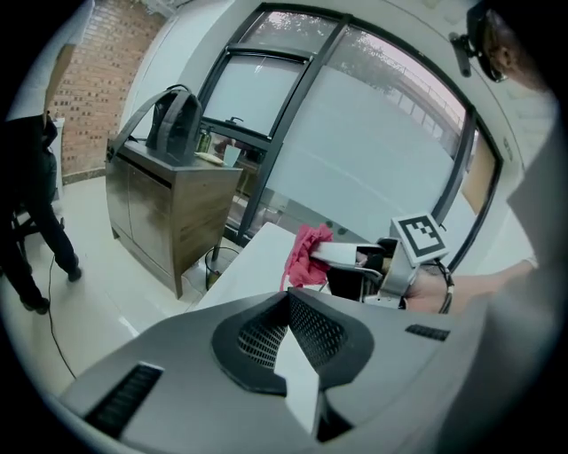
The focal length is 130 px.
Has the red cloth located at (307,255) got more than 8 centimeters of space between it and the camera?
Yep.

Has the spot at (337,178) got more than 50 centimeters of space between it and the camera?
Yep.

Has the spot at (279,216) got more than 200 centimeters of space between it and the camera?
Nope.

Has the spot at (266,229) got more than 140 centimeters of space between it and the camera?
Nope.

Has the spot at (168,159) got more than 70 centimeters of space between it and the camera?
Nope.

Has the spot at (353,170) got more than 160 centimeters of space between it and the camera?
Nope.

